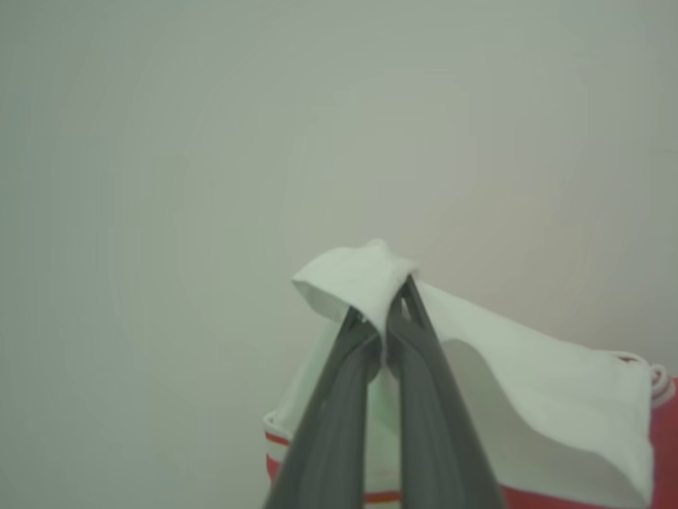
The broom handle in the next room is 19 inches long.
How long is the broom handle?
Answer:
19 inches
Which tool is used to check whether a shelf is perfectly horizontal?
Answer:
A spirit level
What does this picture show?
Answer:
A dark gripper is holding up a piece of white fabric with some red on it in front of a plain pale background.
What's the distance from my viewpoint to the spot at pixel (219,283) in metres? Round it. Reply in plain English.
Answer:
From the viewpoint of this photo, the spot at pixel (219,283) is 0.28 m away.
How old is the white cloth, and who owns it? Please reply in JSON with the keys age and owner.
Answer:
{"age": "can't tell from the photo", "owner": "can't tell from the photo"}
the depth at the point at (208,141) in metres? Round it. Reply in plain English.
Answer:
From where the picture was taken, the point at (208,141) is about 0.29 m away.
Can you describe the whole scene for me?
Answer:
Two dark gripper fingers reach up from the bottom and pinch a white cloth, which drapes down on both sides. Some red areas and red stripes show along the lower parts of the fabric. Behind it is a plain, pale greyish surface with nothing else on it.
